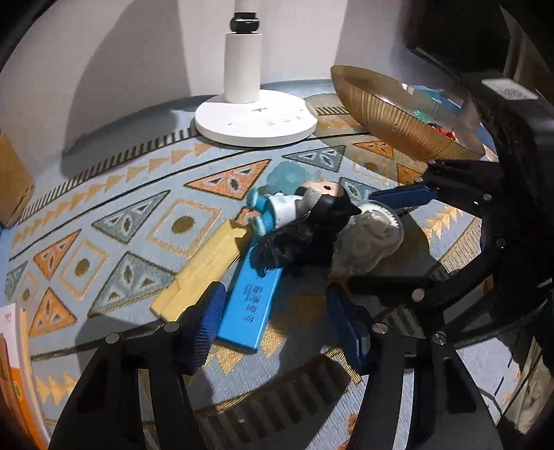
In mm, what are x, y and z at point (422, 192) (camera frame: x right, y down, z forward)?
(114, -30, 134)

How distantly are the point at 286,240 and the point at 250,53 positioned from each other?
0.233 metres

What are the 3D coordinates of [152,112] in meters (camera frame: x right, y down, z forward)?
(-0.187, -0.182, 0.250)

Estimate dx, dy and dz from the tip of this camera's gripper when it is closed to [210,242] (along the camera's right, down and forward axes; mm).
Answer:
(-41, -27, 2)

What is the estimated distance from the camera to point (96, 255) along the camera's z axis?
0.127 meters

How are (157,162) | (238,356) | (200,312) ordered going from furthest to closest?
(157,162)
(238,356)
(200,312)

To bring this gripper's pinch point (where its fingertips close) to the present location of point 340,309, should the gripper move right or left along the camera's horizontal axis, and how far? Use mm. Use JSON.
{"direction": "right", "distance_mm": 30}

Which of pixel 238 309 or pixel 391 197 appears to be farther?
pixel 391 197

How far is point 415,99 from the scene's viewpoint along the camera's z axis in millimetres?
299

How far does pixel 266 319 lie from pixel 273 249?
0.039m

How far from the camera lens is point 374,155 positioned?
0.755ft

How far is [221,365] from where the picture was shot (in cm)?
10.0

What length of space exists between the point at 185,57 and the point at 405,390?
435 millimetres

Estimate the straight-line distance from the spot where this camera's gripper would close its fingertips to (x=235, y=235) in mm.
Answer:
40

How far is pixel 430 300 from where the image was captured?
0.271ft

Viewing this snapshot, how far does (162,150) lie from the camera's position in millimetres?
205

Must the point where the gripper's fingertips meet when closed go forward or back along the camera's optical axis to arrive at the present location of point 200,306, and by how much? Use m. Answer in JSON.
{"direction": "back", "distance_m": 0.043}

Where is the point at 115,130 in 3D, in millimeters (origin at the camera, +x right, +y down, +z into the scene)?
(-238, -150, 226)

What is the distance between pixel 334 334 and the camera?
0.377 feet

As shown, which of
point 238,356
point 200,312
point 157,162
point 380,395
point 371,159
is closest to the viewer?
point 380,395

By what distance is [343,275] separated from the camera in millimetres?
135

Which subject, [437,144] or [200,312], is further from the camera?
[437,144]

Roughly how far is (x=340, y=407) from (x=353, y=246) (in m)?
0.106

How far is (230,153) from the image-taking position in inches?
8.06

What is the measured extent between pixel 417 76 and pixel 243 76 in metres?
0.542

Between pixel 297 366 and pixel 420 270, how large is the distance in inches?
4.83

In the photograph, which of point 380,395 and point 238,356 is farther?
point 238,356
